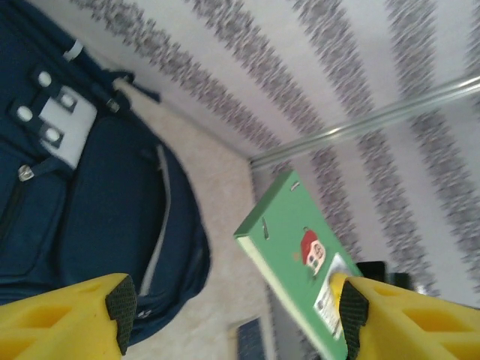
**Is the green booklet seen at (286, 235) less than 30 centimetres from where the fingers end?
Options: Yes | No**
Yes

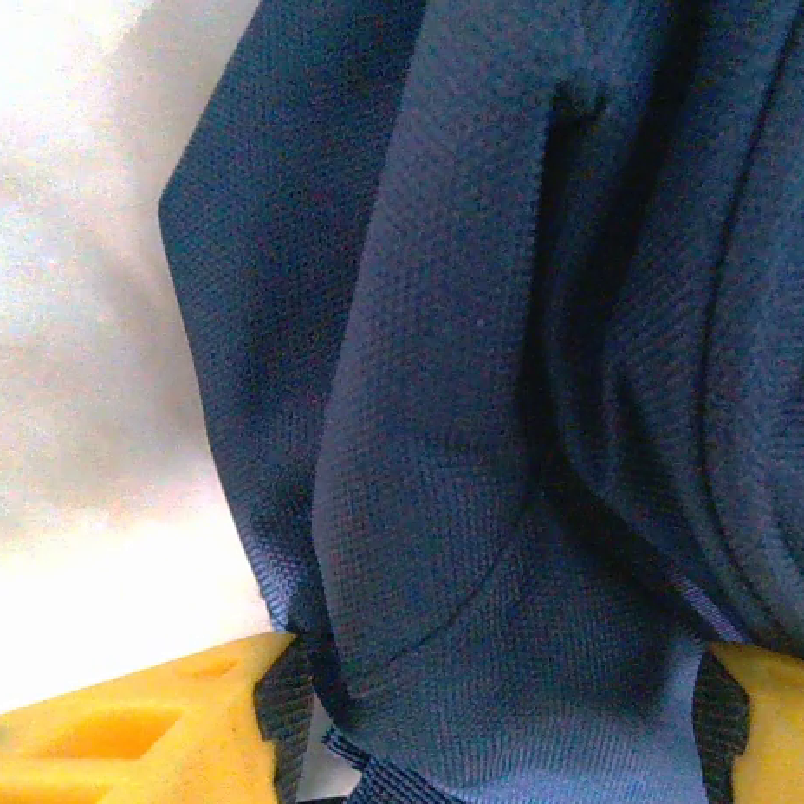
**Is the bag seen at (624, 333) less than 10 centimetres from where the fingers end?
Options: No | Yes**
Yes

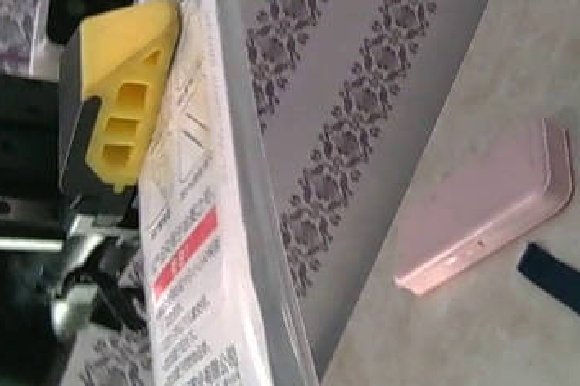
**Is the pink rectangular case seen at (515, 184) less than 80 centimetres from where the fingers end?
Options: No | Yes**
Yes

